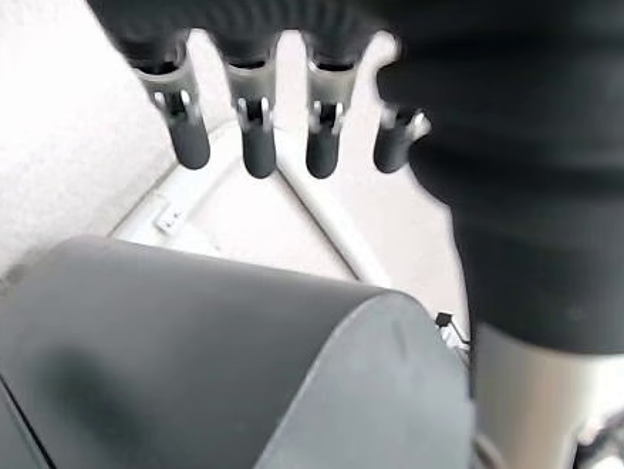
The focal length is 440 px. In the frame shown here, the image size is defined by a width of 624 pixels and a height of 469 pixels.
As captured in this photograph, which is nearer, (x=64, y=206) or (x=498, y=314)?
(x=498, y=314)

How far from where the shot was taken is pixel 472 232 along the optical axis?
64 millimetres

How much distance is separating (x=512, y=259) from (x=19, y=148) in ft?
1.716

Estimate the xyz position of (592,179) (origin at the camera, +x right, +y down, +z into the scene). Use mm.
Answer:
(31, -6, 51)

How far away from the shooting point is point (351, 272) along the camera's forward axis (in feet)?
2.713

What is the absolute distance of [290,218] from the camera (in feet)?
2.356

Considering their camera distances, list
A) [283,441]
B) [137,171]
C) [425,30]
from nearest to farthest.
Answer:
[425,30], [283,441], [137,171]

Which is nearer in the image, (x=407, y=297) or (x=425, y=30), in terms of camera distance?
(x=425, y=30)

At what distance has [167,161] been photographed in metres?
0.567

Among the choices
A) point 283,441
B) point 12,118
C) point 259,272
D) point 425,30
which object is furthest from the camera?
point 12,118

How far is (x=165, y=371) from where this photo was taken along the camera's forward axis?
6.44 inches

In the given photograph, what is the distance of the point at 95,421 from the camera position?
0.165 metres

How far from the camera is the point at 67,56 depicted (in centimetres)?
49.2

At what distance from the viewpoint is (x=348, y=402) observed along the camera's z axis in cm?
13.8

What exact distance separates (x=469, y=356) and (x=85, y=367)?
0.188 metres

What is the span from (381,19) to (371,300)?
0.322 ft

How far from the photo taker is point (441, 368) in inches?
7.08

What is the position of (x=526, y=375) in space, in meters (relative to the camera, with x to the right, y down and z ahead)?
(0.033, 0.022, 0.068)

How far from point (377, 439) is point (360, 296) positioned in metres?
0.051

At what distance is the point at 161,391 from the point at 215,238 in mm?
475

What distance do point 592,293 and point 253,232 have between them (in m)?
0.622

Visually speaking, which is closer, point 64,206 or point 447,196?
point 447,196

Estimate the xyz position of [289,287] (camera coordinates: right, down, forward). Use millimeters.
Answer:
(-9, 20, 167)
